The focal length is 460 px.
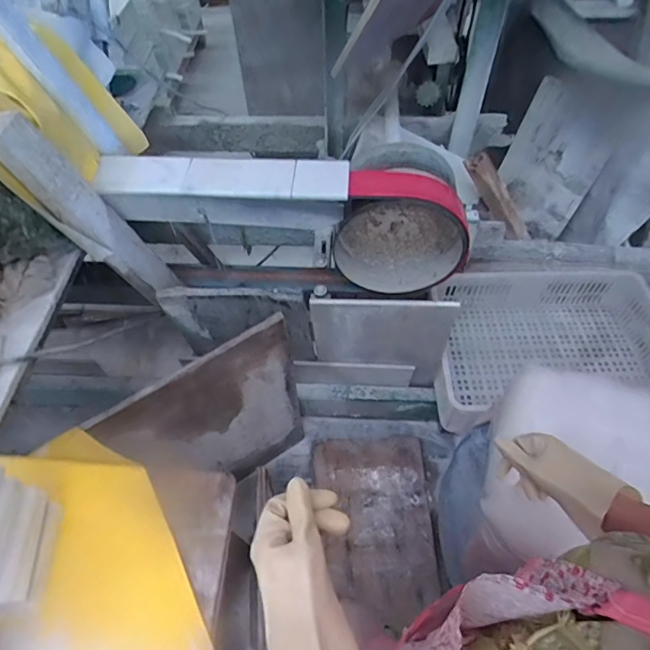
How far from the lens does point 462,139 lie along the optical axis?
128.4 cm

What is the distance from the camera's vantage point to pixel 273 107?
1.633 metres

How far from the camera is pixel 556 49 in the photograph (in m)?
1.316

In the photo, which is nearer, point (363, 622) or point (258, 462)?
point (363, 622)

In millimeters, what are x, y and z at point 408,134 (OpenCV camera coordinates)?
(223, -510, 1241)

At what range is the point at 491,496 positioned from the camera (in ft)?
2.253

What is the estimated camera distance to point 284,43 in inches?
58.14

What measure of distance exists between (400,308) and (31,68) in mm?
778

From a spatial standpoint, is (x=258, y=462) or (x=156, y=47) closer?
(x=258, y=462)

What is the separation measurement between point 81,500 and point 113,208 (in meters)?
0.545

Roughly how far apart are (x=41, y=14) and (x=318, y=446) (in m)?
1.158

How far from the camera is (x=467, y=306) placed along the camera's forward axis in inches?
55.48

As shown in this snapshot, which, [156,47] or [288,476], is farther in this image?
[156,47]

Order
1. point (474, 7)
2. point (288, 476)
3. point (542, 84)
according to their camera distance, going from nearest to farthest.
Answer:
point (474, 7) < point (288, 476) < point (542, 84)

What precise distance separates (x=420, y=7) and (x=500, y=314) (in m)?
0.833

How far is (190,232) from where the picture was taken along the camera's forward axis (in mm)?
1153

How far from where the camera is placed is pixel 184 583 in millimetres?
484

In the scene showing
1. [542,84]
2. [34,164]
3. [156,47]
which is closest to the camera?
[34,164]

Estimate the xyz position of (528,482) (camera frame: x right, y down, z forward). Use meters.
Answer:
(0.256, 0.198, 0.580)

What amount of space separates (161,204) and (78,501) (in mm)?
543

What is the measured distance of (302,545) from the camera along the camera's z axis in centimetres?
39.7

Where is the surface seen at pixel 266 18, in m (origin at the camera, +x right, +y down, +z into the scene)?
(-0.174, -0.907, 1.373)

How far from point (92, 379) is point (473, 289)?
1.117 metres
